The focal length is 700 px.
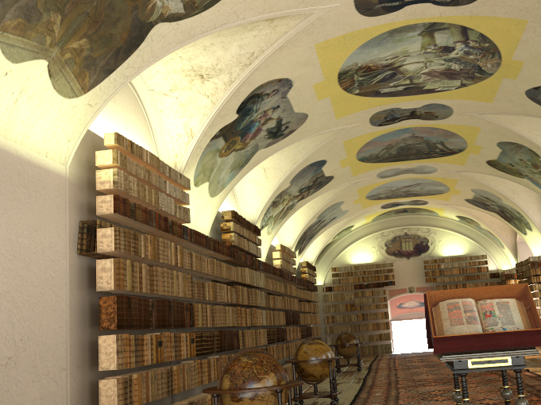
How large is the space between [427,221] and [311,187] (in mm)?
15634

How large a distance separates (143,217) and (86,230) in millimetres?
1072

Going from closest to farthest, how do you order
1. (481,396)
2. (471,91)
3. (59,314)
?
(59,314) < (481,396) < (471,91)

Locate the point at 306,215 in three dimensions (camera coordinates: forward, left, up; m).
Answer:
(29.49, -1.50, -0.55)

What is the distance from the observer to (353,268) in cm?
3844

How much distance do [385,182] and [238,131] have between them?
47.7 feet

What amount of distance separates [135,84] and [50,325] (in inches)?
227

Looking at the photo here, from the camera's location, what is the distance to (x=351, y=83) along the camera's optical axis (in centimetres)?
1685

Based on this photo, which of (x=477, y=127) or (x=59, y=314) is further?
(x=477, y=127)

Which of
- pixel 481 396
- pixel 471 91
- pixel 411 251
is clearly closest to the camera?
pixel 481 396

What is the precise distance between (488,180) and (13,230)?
880 inches

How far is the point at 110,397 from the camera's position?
10.2m

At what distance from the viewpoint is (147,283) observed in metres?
11.6

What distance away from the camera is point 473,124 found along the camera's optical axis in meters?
20.7

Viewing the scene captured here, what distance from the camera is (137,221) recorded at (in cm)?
1158

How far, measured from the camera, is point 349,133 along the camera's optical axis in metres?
20.9

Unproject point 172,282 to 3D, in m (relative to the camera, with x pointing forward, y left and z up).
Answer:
(12.94, 1.76, -1.44)

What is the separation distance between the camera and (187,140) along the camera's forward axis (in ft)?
48.1

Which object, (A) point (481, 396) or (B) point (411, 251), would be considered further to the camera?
(B) point (411, 251)

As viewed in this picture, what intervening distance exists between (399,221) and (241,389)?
31695 mm

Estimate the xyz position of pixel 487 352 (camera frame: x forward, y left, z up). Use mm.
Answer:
(7998, -2494, -1733)

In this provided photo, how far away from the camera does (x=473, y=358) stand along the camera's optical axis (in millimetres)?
7992

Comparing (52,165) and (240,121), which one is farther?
(240,121)
